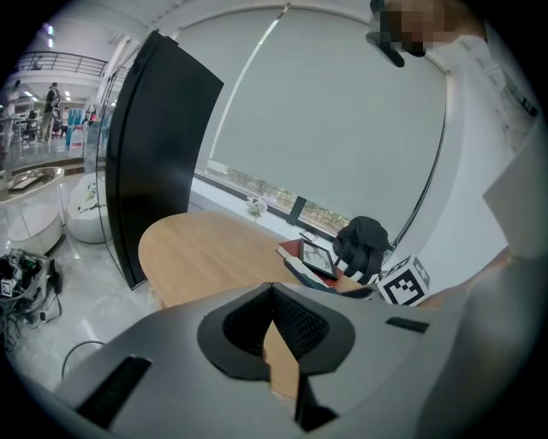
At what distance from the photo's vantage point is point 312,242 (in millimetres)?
895

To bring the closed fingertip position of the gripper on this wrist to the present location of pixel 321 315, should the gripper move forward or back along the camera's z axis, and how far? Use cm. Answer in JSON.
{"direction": "back", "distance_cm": 5.1}

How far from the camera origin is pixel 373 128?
2.100 feet

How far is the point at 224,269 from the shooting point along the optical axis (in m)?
0.327

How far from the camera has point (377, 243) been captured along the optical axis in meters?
0.721

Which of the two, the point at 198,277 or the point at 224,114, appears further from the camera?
the point at 224,114

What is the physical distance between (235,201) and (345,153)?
88.7 centimetres

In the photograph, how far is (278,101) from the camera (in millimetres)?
732

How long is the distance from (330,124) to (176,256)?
107.9 cm

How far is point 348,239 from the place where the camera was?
785mm

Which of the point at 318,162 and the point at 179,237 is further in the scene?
the point at 318,162

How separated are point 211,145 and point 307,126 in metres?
0.778

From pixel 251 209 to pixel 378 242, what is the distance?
921 mm

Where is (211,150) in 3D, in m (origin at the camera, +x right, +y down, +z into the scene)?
(-0.505, -0.600, 0.956)

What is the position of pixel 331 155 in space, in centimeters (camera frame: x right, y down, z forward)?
(41.1, -44.8, 77.6)

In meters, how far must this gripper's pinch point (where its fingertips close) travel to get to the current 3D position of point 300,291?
0.025

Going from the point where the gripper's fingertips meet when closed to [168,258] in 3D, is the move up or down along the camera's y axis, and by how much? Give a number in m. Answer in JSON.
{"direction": "down", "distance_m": 0.041}

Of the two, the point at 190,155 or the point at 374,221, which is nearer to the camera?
the point at 190,155

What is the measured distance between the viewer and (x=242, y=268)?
0.357 m

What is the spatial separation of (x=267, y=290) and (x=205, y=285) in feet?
0.787

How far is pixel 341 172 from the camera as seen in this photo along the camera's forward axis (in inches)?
31.26

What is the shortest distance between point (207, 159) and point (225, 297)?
119.4 cm

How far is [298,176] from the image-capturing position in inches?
34.24

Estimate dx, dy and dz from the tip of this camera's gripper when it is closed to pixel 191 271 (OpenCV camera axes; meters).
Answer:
(-0.202, 0.068, 0.166)

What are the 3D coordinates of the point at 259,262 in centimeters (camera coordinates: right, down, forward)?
(-3.6, 13.4, 40.8)

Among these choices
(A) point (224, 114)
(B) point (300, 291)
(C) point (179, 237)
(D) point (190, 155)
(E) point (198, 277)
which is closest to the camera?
(B) point (300, 291)

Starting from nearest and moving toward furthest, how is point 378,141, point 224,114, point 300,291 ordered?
point 300,291, point 378,141, point 224,114
